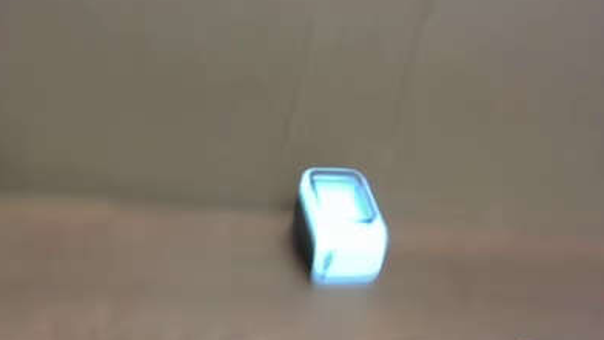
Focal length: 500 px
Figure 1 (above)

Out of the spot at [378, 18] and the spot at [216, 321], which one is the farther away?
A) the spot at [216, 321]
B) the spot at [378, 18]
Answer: B)
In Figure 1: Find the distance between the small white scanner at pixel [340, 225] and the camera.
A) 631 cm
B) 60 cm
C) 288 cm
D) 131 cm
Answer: B)
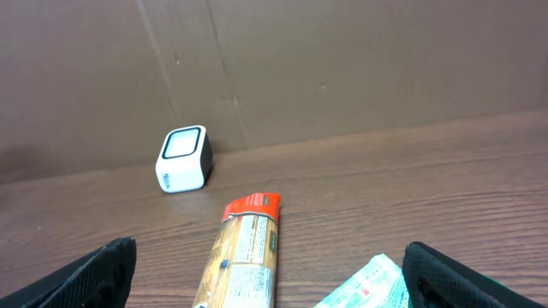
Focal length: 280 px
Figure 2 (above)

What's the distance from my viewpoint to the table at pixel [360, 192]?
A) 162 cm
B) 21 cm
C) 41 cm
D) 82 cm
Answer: C)
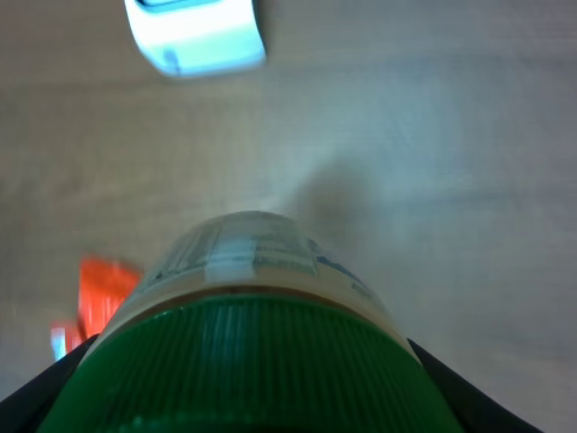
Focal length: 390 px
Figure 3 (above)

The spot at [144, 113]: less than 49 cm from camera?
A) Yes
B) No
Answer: A)
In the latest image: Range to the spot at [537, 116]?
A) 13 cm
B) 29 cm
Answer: B)
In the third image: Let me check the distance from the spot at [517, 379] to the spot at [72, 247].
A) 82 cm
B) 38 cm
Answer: B)
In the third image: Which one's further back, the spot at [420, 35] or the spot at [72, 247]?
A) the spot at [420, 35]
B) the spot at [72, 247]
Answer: B)
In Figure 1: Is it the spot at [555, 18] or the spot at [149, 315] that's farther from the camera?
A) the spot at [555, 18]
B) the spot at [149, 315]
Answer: A)
